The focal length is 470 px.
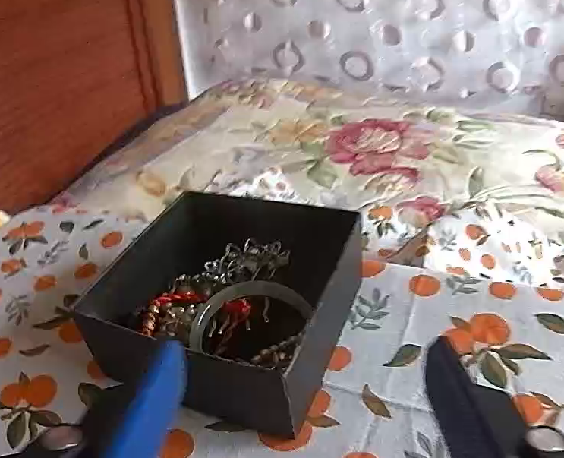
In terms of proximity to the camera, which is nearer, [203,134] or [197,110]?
[203,134]

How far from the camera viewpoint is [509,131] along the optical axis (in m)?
1.106

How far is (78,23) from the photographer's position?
3.388 feet

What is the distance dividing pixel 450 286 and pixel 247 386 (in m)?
0.160

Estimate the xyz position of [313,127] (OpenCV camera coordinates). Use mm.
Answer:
(84, -271, 1225)

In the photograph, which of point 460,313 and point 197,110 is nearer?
point 460,313

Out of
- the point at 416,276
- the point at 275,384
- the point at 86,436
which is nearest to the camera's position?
the point at 86,436

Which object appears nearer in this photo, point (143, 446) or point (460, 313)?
point (143, 446)

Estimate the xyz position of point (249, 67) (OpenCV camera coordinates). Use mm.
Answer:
(-166, -800, 2223)

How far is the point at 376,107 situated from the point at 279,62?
992mm

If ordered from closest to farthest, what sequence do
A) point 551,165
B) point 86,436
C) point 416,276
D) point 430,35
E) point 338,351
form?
1. point 86,436
2. point 338,351
3. point 416,276
4. point 551,165
5. point 430,35

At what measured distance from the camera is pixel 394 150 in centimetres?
107.8

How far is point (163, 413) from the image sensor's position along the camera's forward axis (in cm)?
9.6

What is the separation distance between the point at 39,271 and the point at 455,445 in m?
0.369

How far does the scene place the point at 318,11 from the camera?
194.9cm

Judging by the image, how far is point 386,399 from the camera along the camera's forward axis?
0.760 ft

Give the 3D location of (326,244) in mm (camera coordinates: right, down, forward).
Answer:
(27, 9, 292)

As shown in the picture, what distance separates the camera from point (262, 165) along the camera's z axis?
1.070 m

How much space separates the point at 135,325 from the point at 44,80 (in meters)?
0.940

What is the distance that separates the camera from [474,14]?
1.690 m

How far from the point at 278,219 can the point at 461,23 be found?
6.015 ft

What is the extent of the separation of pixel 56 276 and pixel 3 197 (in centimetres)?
72.9

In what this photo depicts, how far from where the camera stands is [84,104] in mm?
1118
